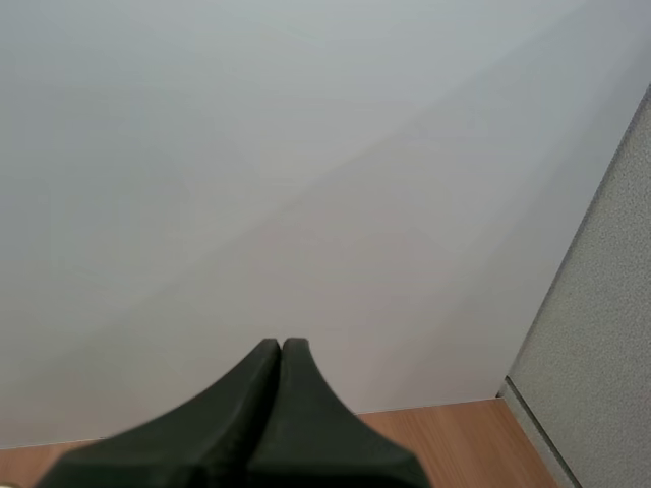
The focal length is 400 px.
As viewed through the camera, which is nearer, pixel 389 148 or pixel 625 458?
pixel 389 148

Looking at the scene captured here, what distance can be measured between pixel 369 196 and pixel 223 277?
0.18m

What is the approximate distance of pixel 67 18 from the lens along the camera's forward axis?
0.28m

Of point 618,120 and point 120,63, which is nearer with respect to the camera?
point 120,63

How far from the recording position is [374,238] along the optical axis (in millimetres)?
437

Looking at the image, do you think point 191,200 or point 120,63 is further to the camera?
point 191,200

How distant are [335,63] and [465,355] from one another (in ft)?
1.48

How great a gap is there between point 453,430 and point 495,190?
38.4 cm

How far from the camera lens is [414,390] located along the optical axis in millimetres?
612

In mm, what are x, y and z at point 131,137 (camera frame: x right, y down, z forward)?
(-167, -94, 333)

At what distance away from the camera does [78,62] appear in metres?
0.30

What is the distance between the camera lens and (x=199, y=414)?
0.07m

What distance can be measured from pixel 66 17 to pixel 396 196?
0.31 meters

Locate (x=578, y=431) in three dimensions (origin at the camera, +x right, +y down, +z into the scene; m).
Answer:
(0.323, 0.238, 0.504)

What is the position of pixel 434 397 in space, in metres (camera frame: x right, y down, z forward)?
(0.171, 0.239, 0.630)

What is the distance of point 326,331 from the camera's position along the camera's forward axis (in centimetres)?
50.4

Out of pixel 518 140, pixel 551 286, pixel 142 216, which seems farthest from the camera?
pixel 551 286

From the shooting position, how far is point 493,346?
1.918ft

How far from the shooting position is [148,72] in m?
0.31

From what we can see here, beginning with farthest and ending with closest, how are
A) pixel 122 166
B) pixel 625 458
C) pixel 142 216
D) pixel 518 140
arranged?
pixel 625 458
pixel 518 140
pixel 142 216
pixel 122 166

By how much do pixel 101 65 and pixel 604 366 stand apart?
0.60 metres

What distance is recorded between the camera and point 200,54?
30.8 centimetres

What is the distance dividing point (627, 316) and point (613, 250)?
0.07 meters
